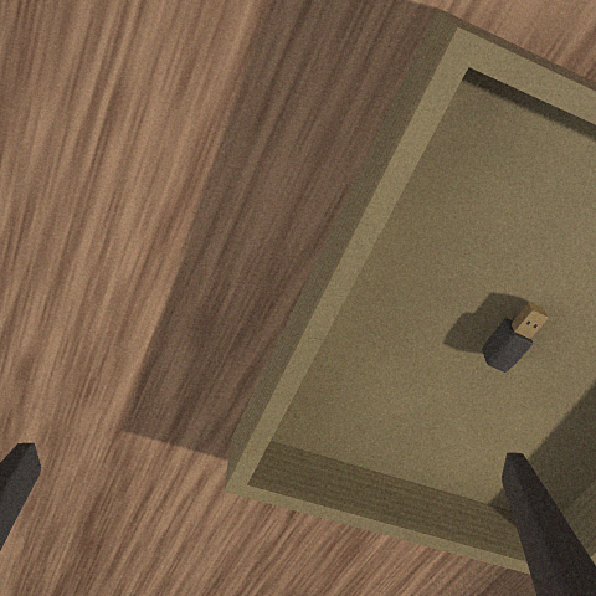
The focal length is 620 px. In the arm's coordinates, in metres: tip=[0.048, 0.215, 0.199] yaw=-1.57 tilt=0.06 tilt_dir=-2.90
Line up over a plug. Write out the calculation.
Plug: pixel (513, 338)
Spot straight below the gripper: (289, 220)
Gap right in the image ~ 0.089 m
Gap up in the image ~ -0.043 m
Image right, in the arm's axes = (cos(yaw), sin(yaw)) = (cos(-1.57), sin(-1.57)) = (0.001, -1.000)
Image up, in the arm's axes = (-sin(yaw), cos(yaw)) = (1.000, 0.001)
Move = gap right * image right + gap up * image up = 0.089 * (0.001, -1.000) + (-0.043) * (1.000, 0.001) = (-0.043, -0.089) m
Goal = tip + move = (0.048, 0.215) + (-0.043, -0.089) = (0.005, 0.126) m
Length of the move = sqrt((-0.043)**2 + (-0.089)**2) = 0.099 m
Already lined up (within 0.02 m)? 0.099 >= 0.02, so no
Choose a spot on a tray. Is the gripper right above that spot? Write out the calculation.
Tray: pixel (568, 235)
Spot straight below the gripper: (289, 220)
Gap right in the image ~ 0.106 m
Gap up in the image ~ -0.003 m
Image right, in the arm's axes = (cos(yaw), sin(yaw)) = (cos(-1.57), sin(-1.57)) = (0.001, -1.000)
Image up, in the arm's axes = (-sin(yaw), cos(yaw)) = (1.000, 0.001)
Move = gap right * image right + gap up * image up = 0.106 * (0.001, -1.000) + (-0.003) * (1.000, 0.001) = (-0.003, -0.106) m
Goal = tip + move = (0.048, 0.215) + (-0.003, -0.106) = (0.045, 0.109) m
Length of the move = sqrt((-0.003)**2 + (-0.106)**2) = 0.106 m
Lined up (within 0.02 m)? 0.106 >= 0.02, so no
